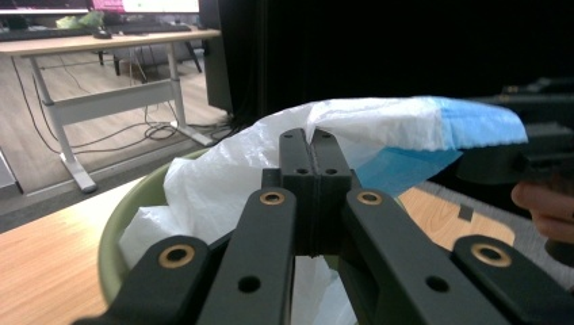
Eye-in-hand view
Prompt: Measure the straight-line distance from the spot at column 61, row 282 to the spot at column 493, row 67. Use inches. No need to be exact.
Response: 49 inches

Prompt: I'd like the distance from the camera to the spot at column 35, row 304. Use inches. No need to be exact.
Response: 14 inches

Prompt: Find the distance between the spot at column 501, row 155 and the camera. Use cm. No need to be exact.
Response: 14 centimeters

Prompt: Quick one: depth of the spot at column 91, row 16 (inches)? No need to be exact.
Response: 60 inches

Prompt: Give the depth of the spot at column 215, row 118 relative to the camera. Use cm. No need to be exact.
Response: 245 centimeters

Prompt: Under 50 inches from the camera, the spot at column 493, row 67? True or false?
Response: True

